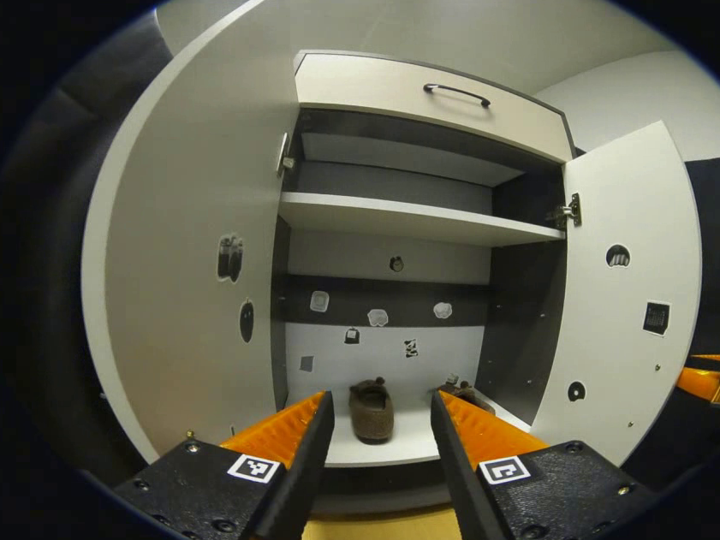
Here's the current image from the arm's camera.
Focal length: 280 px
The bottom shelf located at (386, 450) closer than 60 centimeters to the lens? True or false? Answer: true
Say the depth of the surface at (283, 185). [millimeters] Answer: Looks like 341 millimeters.
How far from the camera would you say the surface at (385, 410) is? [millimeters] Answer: Estimated at 433 millimeters.
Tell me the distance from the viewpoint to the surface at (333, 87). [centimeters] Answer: Its depth is about 31.1 centimeters.
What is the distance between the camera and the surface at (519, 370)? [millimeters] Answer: Maybe 461 millimeters.
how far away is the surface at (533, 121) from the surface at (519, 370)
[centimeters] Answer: That's roughly 56.4 centimeters.
